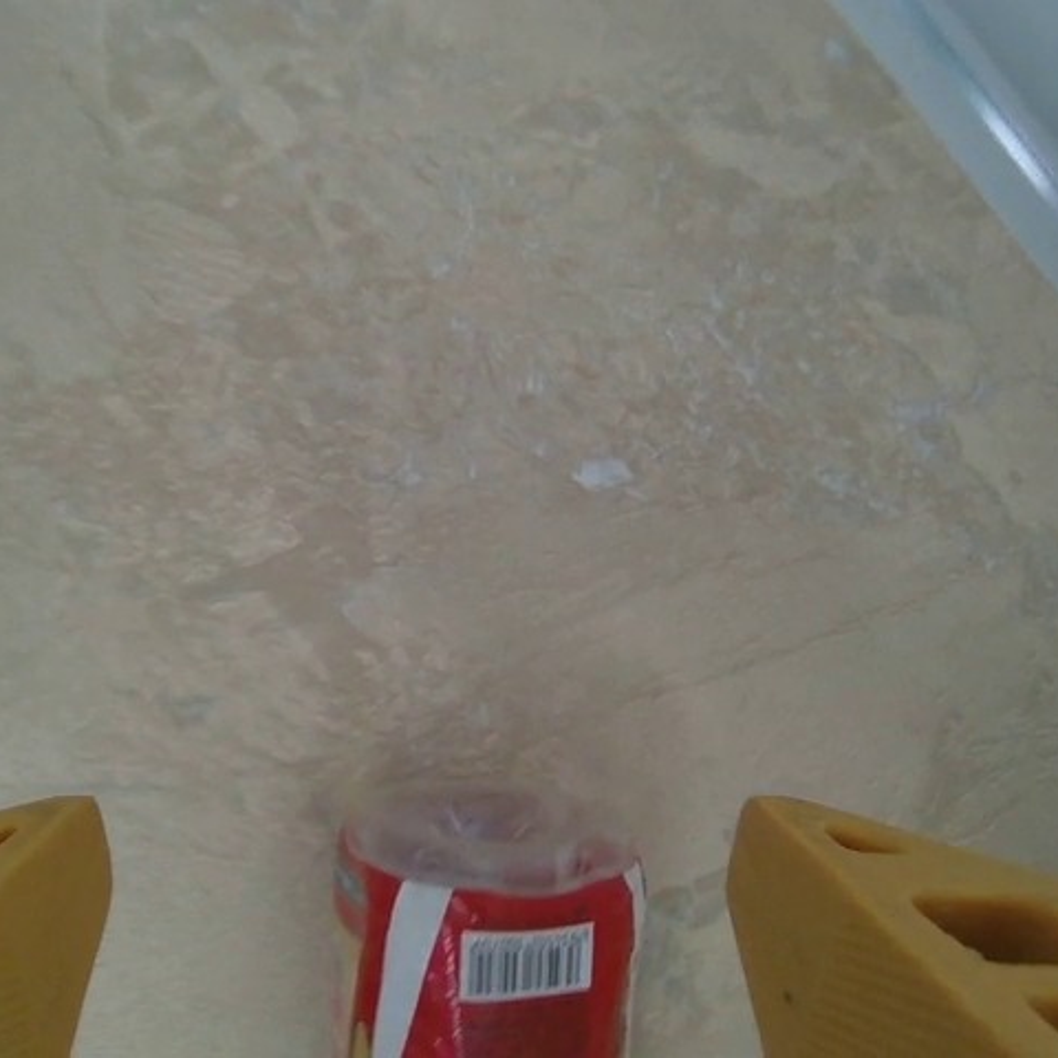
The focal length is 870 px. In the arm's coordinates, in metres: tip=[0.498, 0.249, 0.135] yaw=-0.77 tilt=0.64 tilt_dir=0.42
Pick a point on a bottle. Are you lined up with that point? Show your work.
Bottle: pixel (486, 953)
Going straight down, the gripper lands at: (290, 723)
Offset right in the image ≈ 0.027 m
Offset up in the image ≈ -0.034 m
Image right, in the arm's axes = (cos(yaw), sin(yaw)) = (cos(-0.77), sin(-0.77)) = (0.718, -0.696)
Image up, in the arm's axes = (-sin(yaw), cos(yaw)) = (0.696, 0.718)
Move = offset right × image right + offset up × image up = 0.027 × (0.718, -0.696) + (-0.034) × (0.696, 0.718) = (-0.004, -0.043) m
Goal = tip + move = (0.498, 0.249) + (-0.004, -0.043) = (0.494, 0.206) m
Distance to move = √((-0.004)² + (-0.043)²) = 0.043 m
Lined up (within 0.02 m)? 0.043 ≥ 0.02, so no
